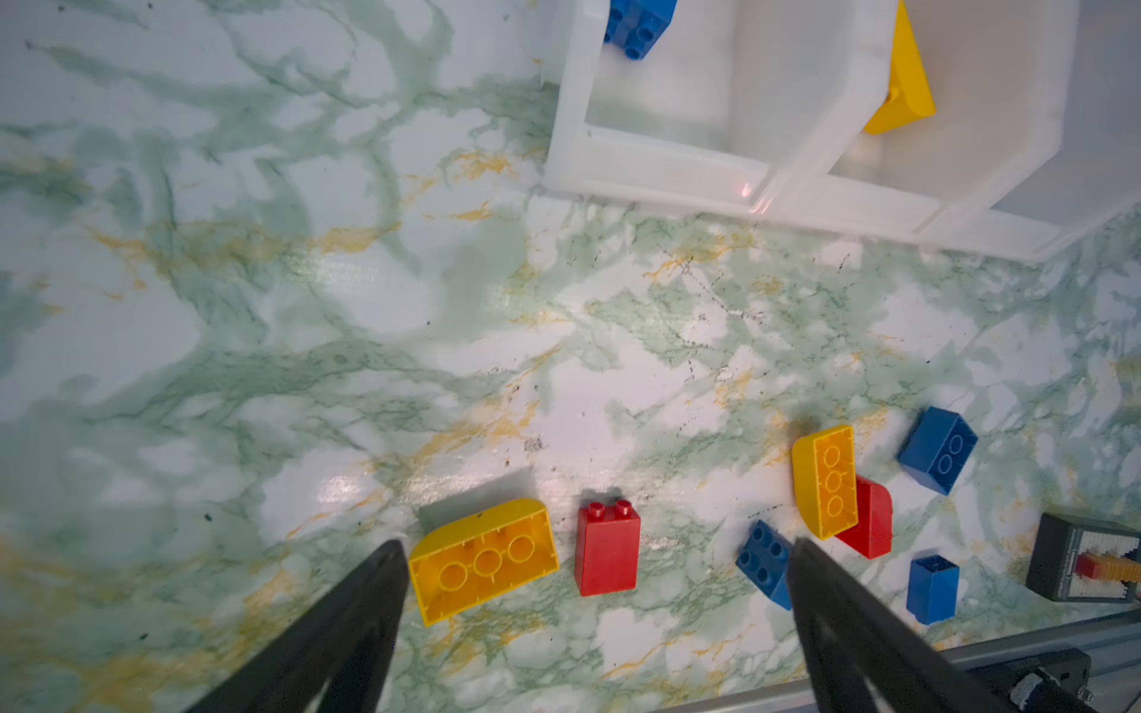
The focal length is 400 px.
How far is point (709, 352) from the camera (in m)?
0.243
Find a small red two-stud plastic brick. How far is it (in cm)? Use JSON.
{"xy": [608, 528], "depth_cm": 21.5}
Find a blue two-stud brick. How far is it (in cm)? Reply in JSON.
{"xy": [762, 560], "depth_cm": 24.8}
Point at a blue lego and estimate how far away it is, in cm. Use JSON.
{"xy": [941, 444], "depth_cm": 28.1}
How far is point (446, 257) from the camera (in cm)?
19.3
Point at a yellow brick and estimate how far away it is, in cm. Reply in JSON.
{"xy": [489, 553], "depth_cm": 19.2}
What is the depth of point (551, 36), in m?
0.198
